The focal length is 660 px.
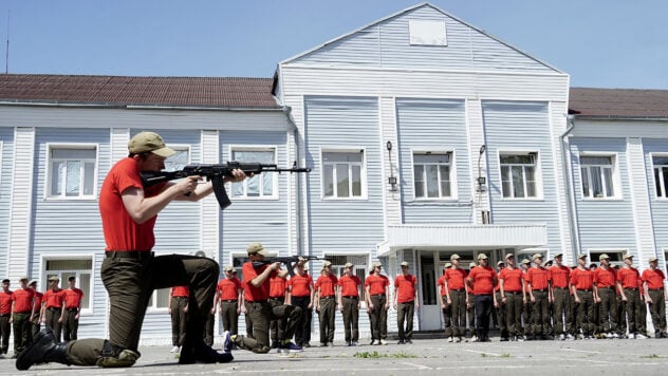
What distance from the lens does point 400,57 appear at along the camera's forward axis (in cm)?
2230

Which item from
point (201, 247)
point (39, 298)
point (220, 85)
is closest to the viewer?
point (39, 298)

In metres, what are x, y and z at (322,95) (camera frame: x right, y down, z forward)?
(-0.36, -3.03, 21.62)

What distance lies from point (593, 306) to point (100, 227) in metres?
14.1

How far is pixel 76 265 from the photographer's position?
1967 cm

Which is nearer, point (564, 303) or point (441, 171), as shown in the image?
point (564, 303)

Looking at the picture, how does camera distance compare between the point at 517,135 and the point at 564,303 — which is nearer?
the point at 564,303

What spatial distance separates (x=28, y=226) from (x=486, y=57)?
15.8m

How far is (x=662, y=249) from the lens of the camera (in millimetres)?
22422

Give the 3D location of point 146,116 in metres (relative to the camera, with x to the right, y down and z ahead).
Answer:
(-5.83, -2.22, 20.50)

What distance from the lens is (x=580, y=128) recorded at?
22750 mm

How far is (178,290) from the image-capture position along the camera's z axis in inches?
602

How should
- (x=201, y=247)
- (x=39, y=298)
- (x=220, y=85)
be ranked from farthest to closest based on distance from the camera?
(x=220, y=85)
(x=201, y=247)
(x=39, y=298)

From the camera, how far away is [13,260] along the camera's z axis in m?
19.1

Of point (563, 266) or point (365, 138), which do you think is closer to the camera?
point (563, 266)

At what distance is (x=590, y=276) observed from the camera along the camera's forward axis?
17234 millimetres

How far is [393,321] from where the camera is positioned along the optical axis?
798 inches

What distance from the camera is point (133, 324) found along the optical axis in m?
5.19

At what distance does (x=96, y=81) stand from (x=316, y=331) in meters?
11.8

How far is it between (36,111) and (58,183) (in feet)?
7.50

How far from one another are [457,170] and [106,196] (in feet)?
57.8

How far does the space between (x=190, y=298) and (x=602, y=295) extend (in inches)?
564

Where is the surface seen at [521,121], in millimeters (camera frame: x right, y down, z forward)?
(6453, -2272, 22672)
